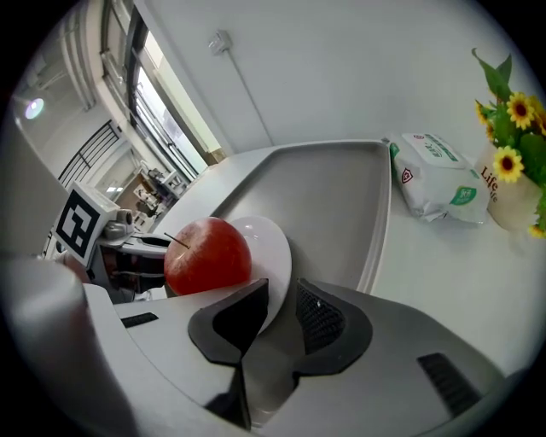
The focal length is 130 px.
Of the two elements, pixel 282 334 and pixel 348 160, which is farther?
pixel 348 160

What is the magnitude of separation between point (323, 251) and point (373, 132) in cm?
44.4

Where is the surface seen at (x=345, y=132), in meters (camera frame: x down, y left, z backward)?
(-0.290, -0.230, -0.367)

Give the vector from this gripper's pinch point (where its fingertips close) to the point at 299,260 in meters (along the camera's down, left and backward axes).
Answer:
(-0.009, -0.028, -0.020)

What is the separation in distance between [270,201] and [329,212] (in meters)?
0.096

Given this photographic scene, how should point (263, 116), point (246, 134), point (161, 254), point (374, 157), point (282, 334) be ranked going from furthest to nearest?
point (246, 134), point (263, 116), point (374, 157), point (161, 254), point (282, 334)

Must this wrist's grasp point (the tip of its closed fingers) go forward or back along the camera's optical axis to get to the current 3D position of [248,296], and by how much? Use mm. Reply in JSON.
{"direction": "back", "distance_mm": 32}

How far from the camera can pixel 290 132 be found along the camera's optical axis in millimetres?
471

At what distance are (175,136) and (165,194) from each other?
2011 mm

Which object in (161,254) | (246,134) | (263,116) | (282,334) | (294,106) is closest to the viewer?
(282,334)

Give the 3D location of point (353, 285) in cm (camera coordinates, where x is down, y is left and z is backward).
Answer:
(5.7, -6.2, -9.1)

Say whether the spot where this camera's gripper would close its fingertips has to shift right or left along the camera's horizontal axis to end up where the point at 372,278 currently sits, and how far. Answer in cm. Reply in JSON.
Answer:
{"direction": "right", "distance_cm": 7.7}

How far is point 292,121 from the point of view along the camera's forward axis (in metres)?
0.429

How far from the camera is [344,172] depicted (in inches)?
7.12

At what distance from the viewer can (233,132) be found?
0.598 m

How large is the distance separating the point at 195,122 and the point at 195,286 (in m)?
1.699

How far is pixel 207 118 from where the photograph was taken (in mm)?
558

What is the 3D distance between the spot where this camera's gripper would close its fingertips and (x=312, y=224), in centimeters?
7.7

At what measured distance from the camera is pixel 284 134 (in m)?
0.491

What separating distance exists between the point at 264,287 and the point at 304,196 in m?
0.132

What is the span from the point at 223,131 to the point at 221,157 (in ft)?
3.028

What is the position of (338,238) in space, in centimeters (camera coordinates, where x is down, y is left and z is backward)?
(2.2, -6.1, -12.4)

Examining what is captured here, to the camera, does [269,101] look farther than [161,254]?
Yes

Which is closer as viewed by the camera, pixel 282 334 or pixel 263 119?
pixel 282 334

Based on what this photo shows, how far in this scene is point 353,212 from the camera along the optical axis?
0.135 metres

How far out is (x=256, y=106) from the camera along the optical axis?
432mm

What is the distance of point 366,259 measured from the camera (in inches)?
3.88
